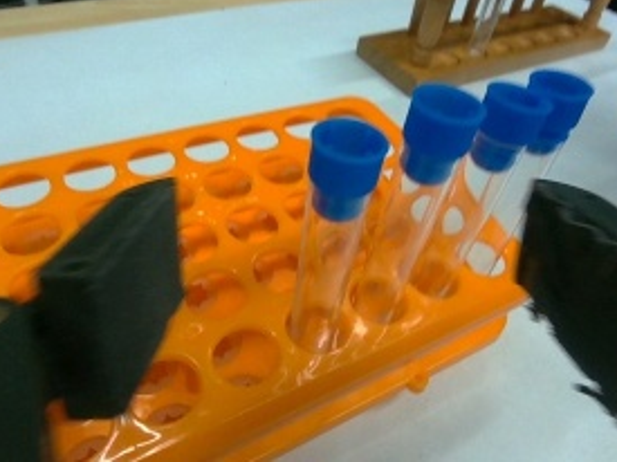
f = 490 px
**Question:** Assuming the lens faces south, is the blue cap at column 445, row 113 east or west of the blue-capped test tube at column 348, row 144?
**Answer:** West

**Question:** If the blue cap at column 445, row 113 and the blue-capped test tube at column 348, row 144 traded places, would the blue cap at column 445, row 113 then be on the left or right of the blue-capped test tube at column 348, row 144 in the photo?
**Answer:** Left

